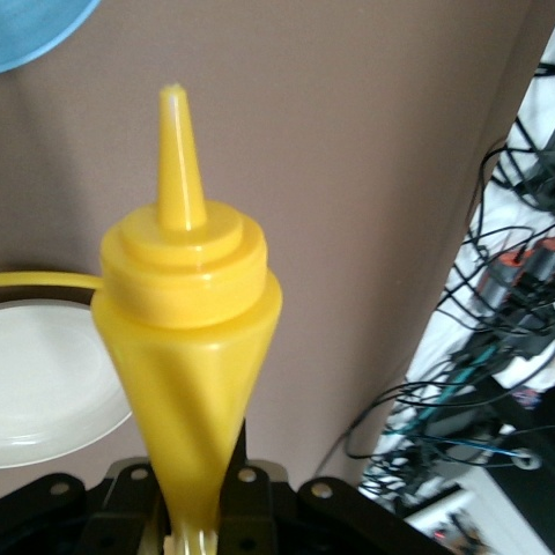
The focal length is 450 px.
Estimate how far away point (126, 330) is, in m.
0.087
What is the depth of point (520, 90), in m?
0.397
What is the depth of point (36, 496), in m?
0.106
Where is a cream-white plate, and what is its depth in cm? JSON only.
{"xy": [8, 386], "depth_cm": 36.9}
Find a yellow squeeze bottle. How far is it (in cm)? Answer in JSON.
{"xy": [189, 301], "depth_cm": 8.4}
